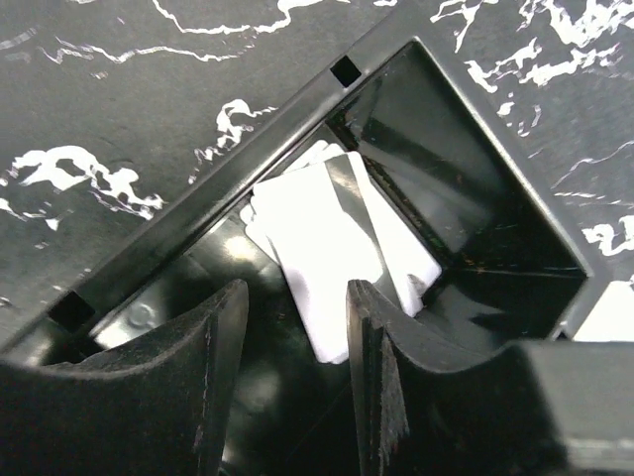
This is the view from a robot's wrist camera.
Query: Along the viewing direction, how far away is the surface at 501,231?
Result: 15.2 centimetres
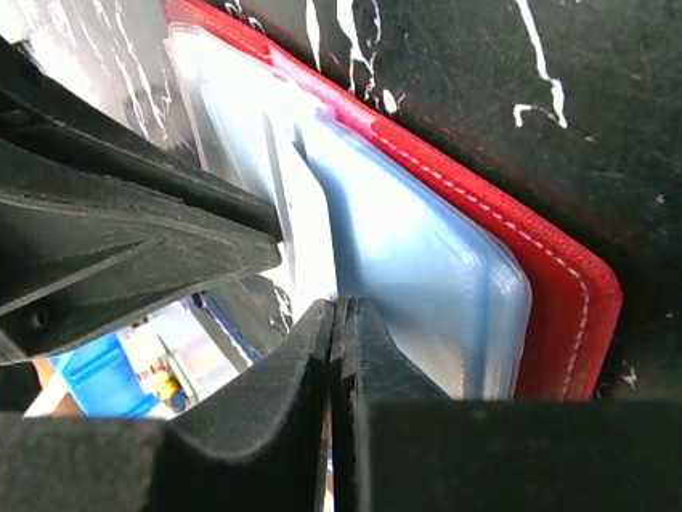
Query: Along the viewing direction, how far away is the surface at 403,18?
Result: 10.7 centimetres
